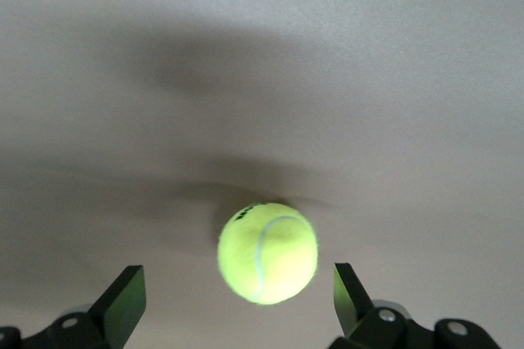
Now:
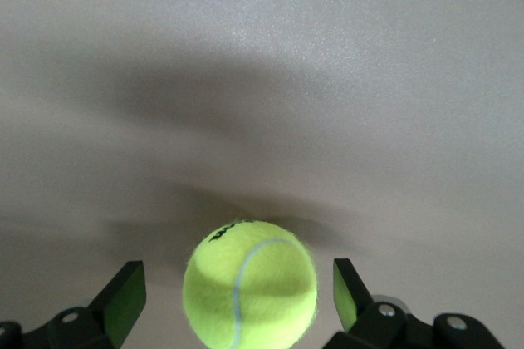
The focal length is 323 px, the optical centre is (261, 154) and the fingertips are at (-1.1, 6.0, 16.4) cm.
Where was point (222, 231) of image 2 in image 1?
[244, 212]
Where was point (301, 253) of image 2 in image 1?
[305, 225]
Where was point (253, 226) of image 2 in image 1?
[267, 207]
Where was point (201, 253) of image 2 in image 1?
[229, 230]
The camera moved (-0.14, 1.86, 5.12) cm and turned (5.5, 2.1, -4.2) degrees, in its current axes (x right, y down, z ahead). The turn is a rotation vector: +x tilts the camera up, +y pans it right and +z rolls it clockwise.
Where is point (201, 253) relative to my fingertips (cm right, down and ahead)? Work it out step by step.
Same point in image 1: (229, 230)
Lens distortion: small
With the camera's turn undone = (229, 230) rotated by (-5.5, -2.1, 4.2) degrees = (209, 261)
Shift in x = 209 − 201 = 8 px, too small to triangulate
Depth ≈ 14.4 cm
Right of the camera = (x − centre x) × depth / focal length = (201 − 261) × 14.4 / 323 = -2.7 cm
Down from the camera = (y − centre y) × depth / focal length = (253 − 154) × 14.4 / 323 = 4.4 cm
From the fingertips = (right, down, depth) − fingertips = (-2.7, 4.4, 14.4) − (-1.1, 6.0, 16.4) = (-1.6, -1.6, -2.0) cm
Between the fingers? maybe
